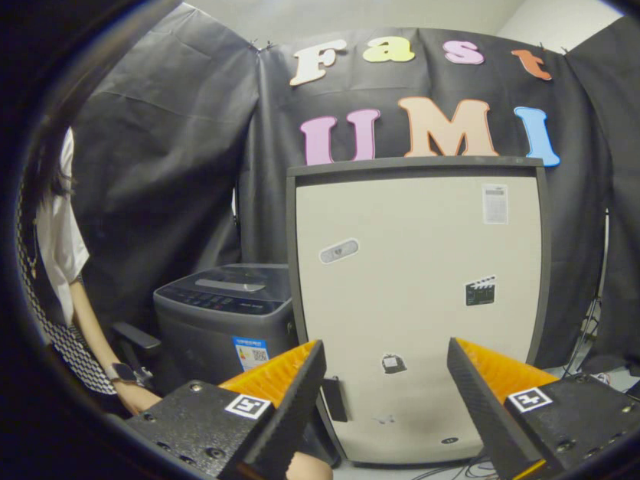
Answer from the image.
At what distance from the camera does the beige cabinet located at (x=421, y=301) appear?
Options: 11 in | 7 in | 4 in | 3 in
11 in
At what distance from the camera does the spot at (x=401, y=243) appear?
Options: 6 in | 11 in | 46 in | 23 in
11 in
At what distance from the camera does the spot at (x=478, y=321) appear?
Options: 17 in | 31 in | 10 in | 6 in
10 in
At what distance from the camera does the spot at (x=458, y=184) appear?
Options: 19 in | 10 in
10 in
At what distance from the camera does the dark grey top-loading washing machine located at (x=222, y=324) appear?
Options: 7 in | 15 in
15 in
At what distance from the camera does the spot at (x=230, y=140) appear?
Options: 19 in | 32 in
32 in
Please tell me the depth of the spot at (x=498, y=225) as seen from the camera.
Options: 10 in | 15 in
10 in
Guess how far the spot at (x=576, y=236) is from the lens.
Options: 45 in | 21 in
21 in
